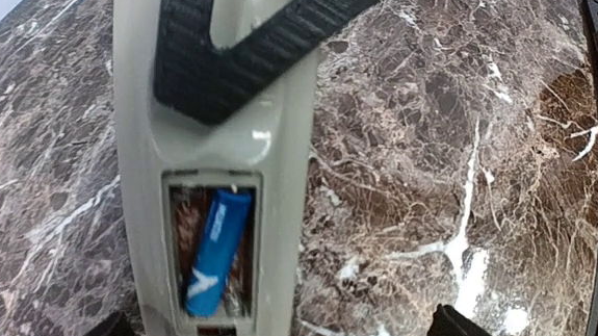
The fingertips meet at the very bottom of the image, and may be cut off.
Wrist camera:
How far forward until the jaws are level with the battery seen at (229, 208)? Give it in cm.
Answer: 0.9 cm
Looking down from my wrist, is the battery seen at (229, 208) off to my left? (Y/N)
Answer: Y
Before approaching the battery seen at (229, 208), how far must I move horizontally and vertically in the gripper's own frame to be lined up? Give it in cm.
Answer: left: 1.4 cm; up: 3.8 cm
